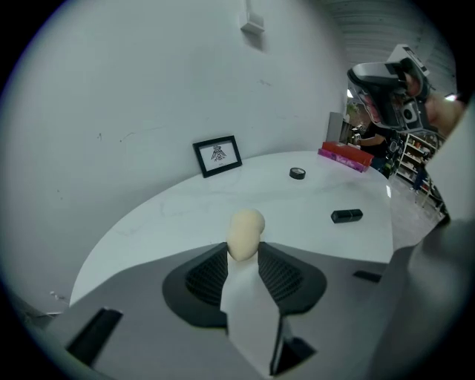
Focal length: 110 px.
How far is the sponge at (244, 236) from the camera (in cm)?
12.0
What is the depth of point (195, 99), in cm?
26.7
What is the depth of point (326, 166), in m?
0.392
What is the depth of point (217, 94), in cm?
29.3
